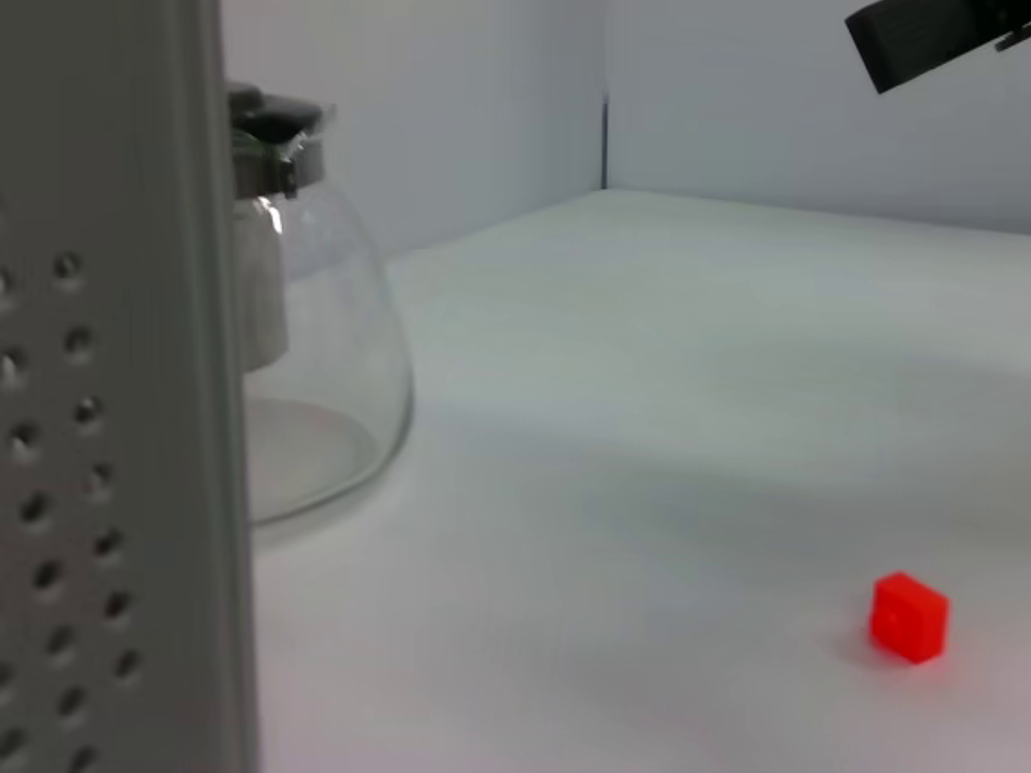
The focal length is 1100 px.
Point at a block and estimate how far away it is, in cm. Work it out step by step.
Position in the image: (911, 613)
Edge pixels: (904, 660), (914, 578)
Size in pixels = sqrt((914 - 904)**2 + (660 - 578)**2) = 83 px
Actual size ~ 2.0 cm
Distance = focal length * actual size / size in pixels = 1100 * 2.0 / 83 = 26.5 cm
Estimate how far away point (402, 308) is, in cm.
54.4
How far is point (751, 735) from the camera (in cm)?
24.4
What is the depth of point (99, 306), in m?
0.152
